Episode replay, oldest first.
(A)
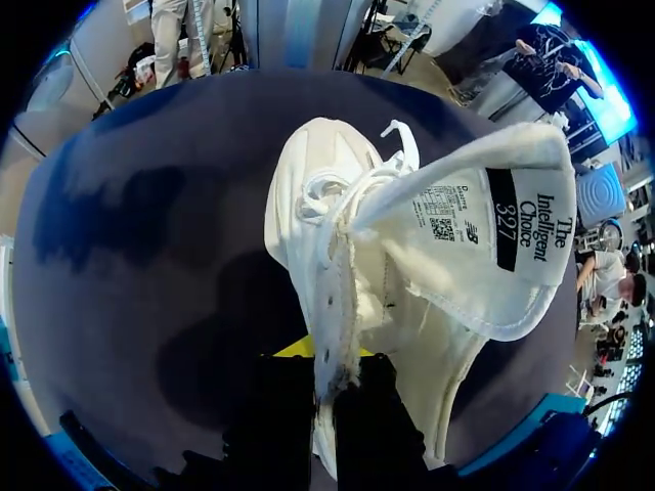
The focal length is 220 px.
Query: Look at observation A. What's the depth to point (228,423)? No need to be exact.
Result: around 14 cm
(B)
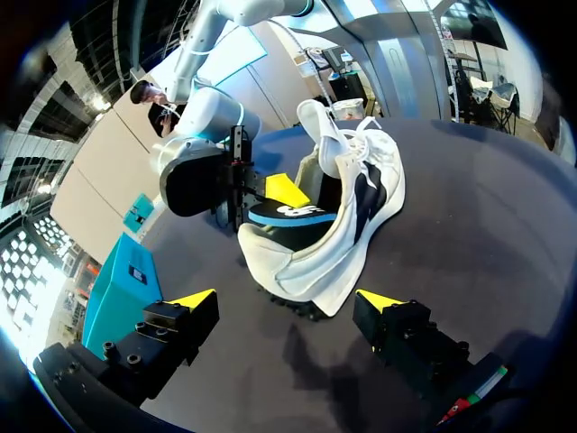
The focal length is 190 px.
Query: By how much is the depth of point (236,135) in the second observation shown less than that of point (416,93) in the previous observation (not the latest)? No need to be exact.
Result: 7 cm
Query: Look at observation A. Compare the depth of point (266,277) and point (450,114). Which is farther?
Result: point (450,114)
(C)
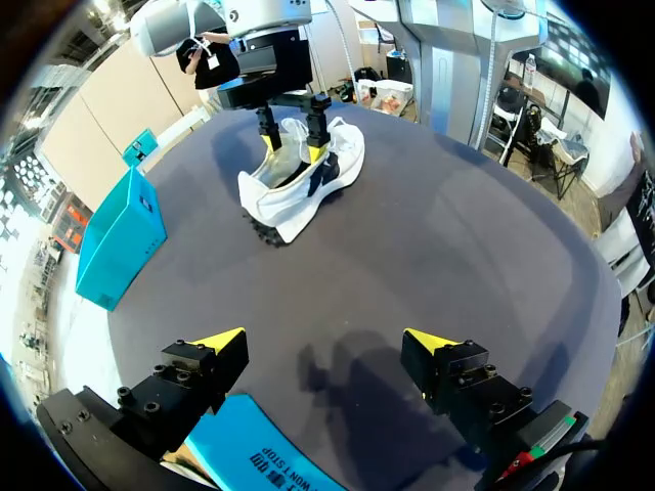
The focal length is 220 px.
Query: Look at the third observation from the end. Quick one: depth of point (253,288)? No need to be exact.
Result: around 17 cm
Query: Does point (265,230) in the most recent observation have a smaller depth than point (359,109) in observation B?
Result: yes
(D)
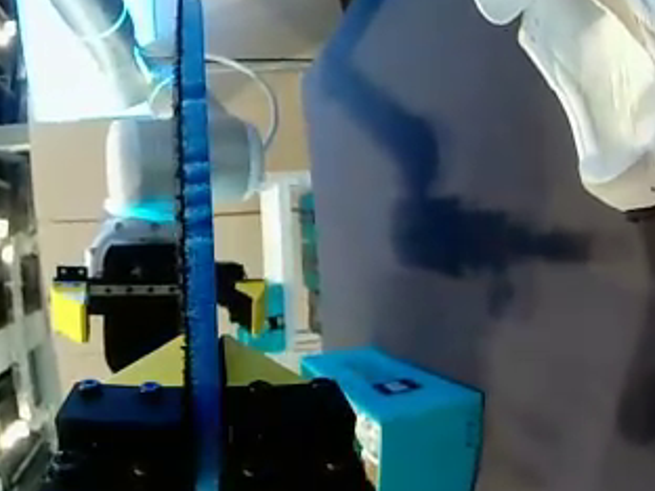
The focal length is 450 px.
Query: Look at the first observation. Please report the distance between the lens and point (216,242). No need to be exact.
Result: around 17 cm
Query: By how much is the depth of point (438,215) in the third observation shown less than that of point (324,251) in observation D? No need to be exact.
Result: 77 cm
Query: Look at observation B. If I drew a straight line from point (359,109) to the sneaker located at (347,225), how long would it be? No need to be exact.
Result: around 217 cm
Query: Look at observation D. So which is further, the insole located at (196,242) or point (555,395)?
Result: point (555,395)
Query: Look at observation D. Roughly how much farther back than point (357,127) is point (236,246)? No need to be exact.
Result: around 154 cm
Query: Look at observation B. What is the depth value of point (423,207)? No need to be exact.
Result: around 20 cm
